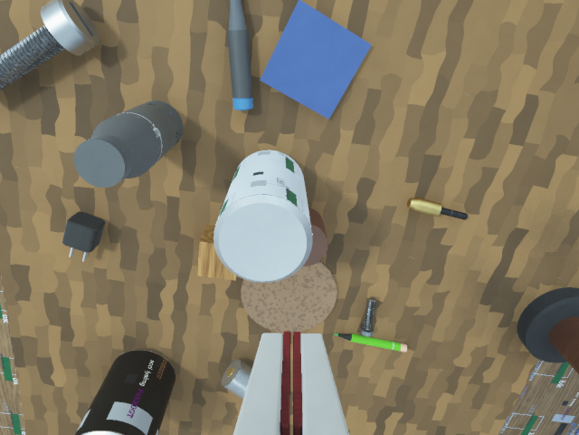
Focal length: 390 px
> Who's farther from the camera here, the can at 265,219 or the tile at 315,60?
The farther one is the tile.
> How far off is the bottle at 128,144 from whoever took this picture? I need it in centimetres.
Estimated at 25 centimetres.
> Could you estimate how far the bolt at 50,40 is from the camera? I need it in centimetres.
Maybe 29 centimetres.
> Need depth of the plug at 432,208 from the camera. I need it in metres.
It's 0.37 metres away.
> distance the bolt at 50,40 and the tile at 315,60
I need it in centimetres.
~20 centimetres
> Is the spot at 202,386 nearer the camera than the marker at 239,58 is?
no
